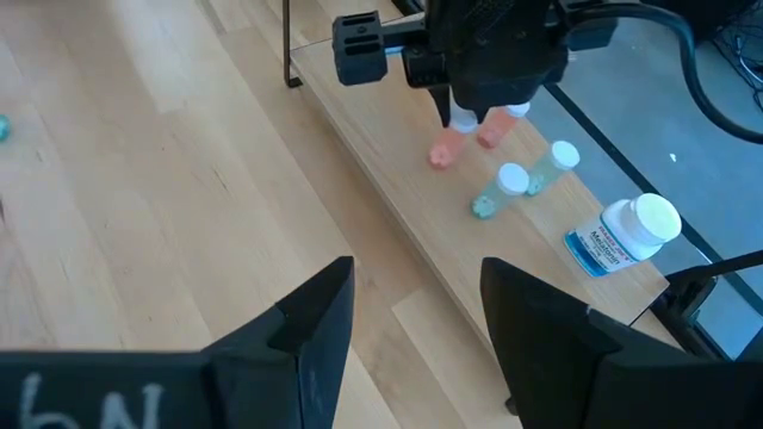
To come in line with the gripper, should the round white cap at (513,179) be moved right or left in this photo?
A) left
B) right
A) left
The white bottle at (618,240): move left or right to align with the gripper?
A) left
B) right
A) left
